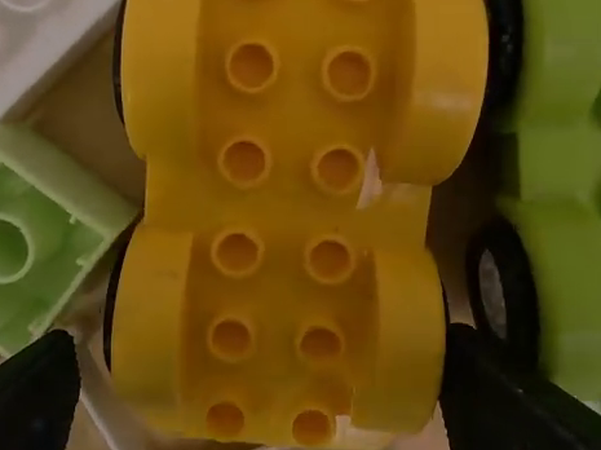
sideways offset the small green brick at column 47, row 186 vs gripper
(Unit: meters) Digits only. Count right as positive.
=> -0.038
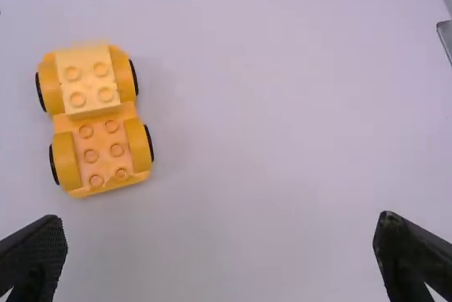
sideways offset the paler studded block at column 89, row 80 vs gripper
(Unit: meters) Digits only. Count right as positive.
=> -0.077
